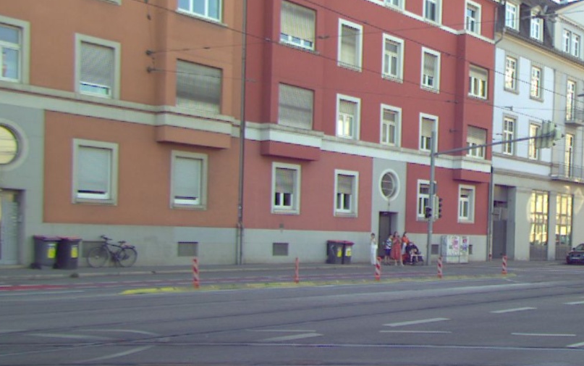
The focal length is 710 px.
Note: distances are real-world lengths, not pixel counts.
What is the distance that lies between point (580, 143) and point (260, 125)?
95.6ft

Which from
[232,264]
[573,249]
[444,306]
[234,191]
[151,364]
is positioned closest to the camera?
[151,364]

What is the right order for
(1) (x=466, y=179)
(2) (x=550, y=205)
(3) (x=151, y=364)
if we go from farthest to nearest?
(2) (x=550, y=205) → (1) (x=466, y=179) → (3) (x=151, y=364)

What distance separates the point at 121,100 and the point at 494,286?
15231 mm

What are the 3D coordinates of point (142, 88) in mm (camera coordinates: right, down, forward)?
(-5215, -3228, 27558)

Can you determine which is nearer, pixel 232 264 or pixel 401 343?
pixel 401 343

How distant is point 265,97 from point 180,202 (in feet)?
18.4

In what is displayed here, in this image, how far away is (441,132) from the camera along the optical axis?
127 ft

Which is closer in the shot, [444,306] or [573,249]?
[444,306]

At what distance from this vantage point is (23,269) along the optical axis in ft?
76.1

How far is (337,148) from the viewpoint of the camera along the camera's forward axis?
33.9 meters

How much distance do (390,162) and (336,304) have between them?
23292 millimetres

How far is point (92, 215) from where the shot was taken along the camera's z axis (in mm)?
26215

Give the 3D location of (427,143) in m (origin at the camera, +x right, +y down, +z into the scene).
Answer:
(7.40, -2.08, 38.48)

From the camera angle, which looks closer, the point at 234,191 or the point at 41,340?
the point at 41,340

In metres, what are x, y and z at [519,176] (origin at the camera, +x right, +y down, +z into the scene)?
(14.52, -0.49, 44.13)

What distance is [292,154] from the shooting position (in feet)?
105

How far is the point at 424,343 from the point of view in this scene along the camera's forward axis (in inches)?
349

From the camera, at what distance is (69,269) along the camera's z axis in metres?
23.8

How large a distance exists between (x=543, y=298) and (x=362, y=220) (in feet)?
65.8

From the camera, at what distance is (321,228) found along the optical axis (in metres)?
33.0

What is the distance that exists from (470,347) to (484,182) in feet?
112

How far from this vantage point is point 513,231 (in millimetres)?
43505
